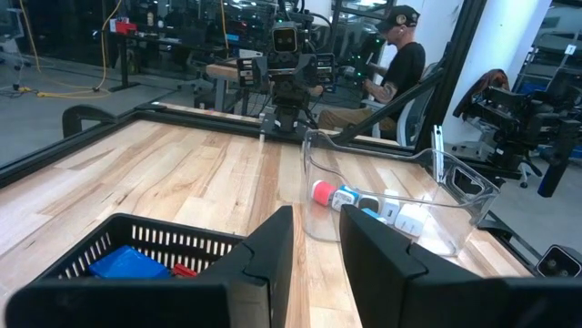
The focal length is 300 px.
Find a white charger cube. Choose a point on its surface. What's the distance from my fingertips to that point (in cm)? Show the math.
Where the fingertips would meet: pixel (320, 218), depth ≈ 11.0 cm
White charger cube: pixel (413, 217), depth ≈ 40.2 cm
Forward = object depth − fingertip depth = 40.2 − 11.0 = 29.2 cm
Right of the fingertips ≈ 15.5 cm
Down from the fingertips ≈ 4.9 cm
Distance = √(forward² + right² + down²) = √(29.2² + 15.5² + 4.9²) = 33.4 cm
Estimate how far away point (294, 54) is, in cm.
55.3
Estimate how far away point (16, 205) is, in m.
0.363
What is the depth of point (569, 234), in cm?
225.8
